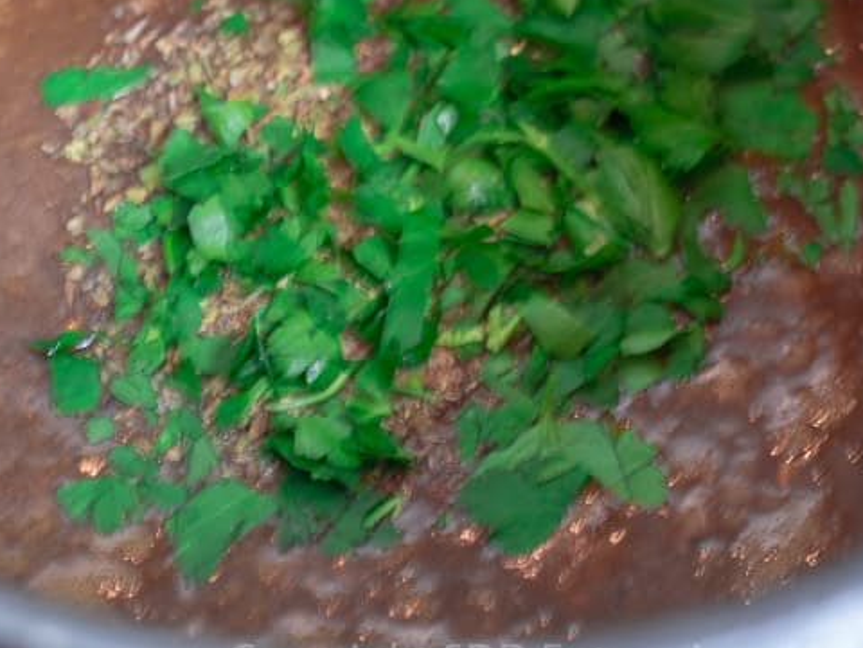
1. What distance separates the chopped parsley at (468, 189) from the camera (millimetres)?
The camera is 263 mm from the chopped parsley at (468, 189).
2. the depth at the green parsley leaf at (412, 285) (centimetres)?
Maybe 25.5 cm.
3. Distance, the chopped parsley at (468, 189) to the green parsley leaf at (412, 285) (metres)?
About 0.016 m, straight-line.
